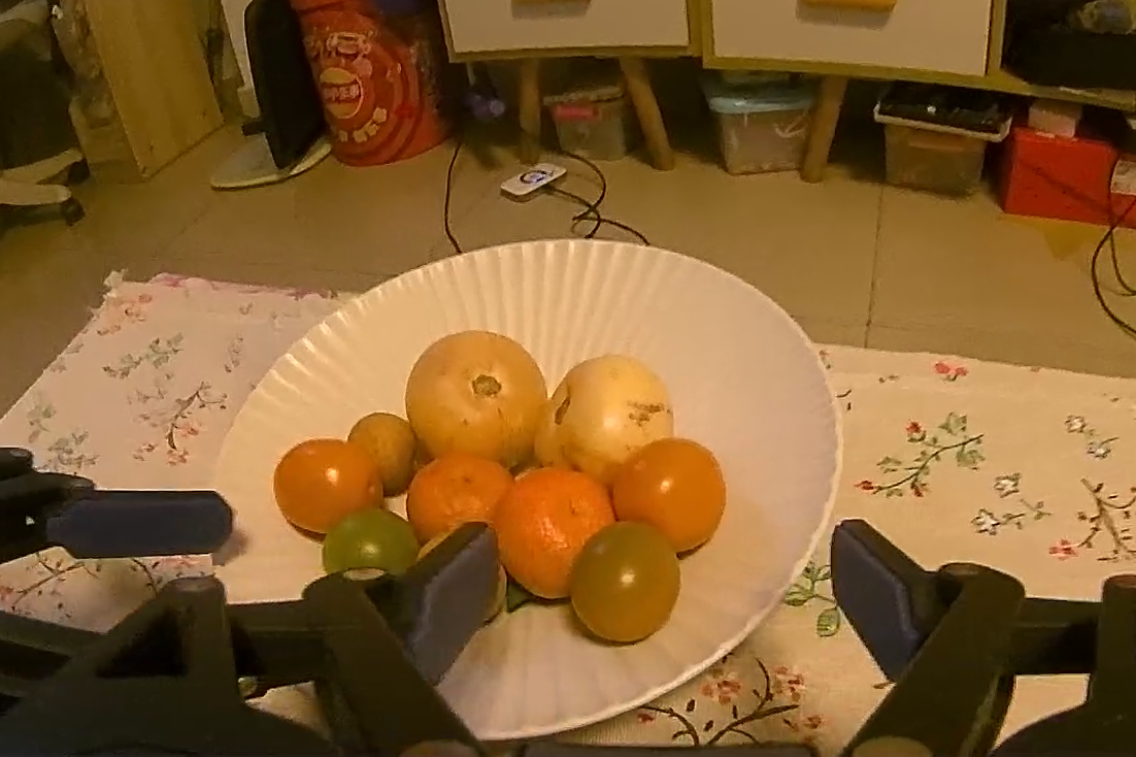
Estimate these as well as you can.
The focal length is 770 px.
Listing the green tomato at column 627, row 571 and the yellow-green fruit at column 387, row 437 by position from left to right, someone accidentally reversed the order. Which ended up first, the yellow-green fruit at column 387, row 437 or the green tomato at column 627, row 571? the green tomato
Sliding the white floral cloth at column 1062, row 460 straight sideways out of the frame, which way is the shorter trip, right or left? right
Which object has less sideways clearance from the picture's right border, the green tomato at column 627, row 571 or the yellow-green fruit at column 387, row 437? the green tomato
